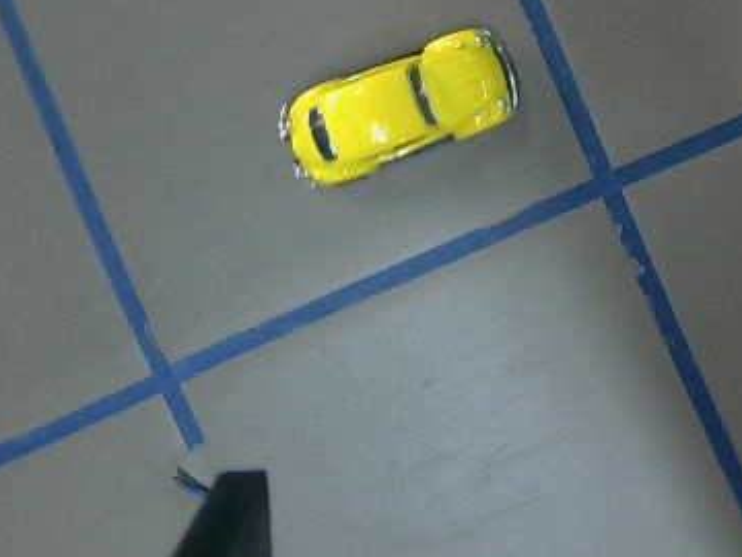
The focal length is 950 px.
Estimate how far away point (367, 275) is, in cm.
43.7
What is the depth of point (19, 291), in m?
0.443
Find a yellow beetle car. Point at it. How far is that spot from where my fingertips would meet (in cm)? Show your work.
Where the fingertips would meet: at (553, 492), depth ≈ 16.0 cm
Yellow beetle car: at (454, 89), depth ≈ 39.4 cm
Ahead = object depth - fingertip depth = 39.4 - 16.0 = 23.4 cm
Right of the fingertips ≈ -2.4 cm
Down from the fingertips ≈ -8.1 cm
Distance = sqrt(ahead^2 + right^2 + down^2) = sqrt(23.4^2 + (-2.4)^2 + (-8.1)^2) = 24.9 cm
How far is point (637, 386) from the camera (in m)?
0.437
